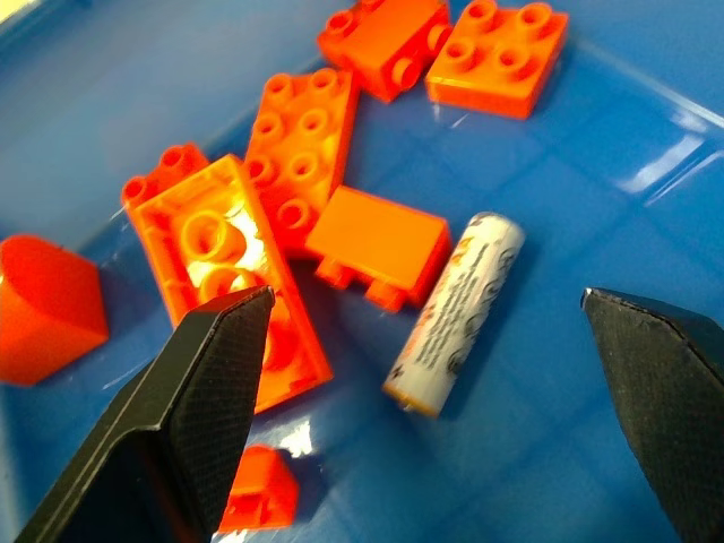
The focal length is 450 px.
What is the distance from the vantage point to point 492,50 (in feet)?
0.43

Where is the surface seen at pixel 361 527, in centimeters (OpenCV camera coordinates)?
(0.1, 5.6, 9.7)

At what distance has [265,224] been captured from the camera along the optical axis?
0.12m

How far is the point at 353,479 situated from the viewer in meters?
0.10

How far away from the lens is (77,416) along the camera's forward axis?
12.6cm

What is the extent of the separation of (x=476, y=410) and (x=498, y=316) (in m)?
0.02

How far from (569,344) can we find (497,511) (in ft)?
0.13

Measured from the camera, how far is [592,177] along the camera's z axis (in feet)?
0.39

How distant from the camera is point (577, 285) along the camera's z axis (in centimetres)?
10.6

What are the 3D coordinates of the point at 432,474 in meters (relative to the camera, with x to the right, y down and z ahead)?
(0.017, 0.045, 0.100)

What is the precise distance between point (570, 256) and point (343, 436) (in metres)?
0.07

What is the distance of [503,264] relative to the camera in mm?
106

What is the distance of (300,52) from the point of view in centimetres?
15.6

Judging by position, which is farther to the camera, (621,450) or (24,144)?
(24,144)

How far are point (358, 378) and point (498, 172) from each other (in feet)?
0.22

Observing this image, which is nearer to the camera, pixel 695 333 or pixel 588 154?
pixel 695 333

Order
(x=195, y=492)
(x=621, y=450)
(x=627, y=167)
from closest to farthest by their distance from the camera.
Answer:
(x=195, y=492), (x=621, y=450), (x=627, y=167)

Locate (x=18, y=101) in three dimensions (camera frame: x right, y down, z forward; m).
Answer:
(-0.094, -0.047, 0.121)

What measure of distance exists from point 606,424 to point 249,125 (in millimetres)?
138

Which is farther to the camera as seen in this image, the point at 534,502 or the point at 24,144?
the point at 24,144

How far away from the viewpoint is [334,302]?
0.12 meters

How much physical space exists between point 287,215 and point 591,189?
0.267 ft

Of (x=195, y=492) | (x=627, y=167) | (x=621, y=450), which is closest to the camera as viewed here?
(x=195, y=492)
